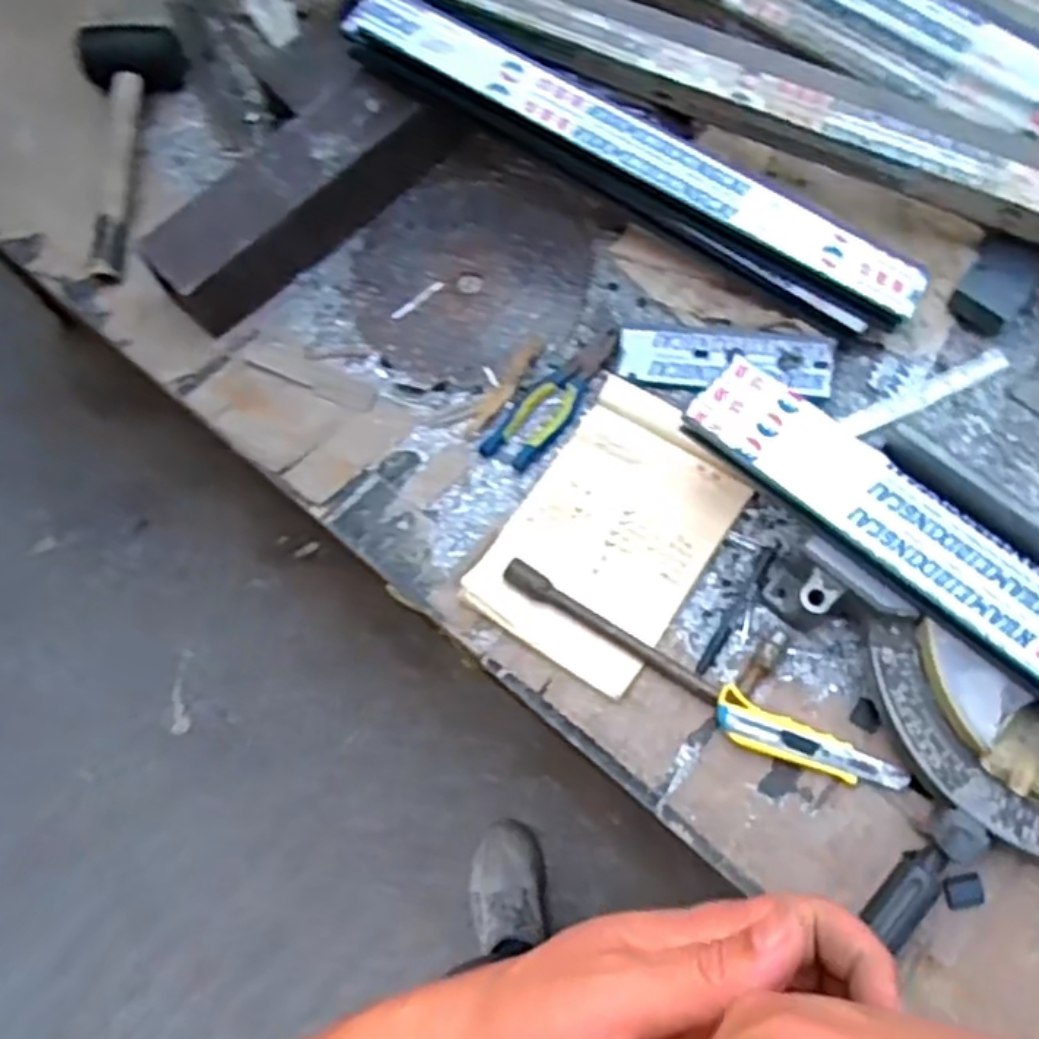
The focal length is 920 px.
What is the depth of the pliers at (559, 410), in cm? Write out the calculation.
Edge pixels: (614, 327), (488, 458)
True span across the line of sight ~ 18.0 cm
Apparent span = sqrt((614 - 488)**2 + (458 - 327)**2) = 182 px
Distance = focal length * true span / apparent span = 920 * 18.0 / 182 = 91.0 cm
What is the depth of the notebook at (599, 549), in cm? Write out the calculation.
Edge pixels: (680, 411), (521, 640)
True span across the line of sight ~ 25.7 cm
Apparent span = sqrt((680 - 521)**2 + (640 - 411)**2) = 279 px
Distance = focal length * true span / apparent span = 920 * 25.7 / 279 = 84.7 cm
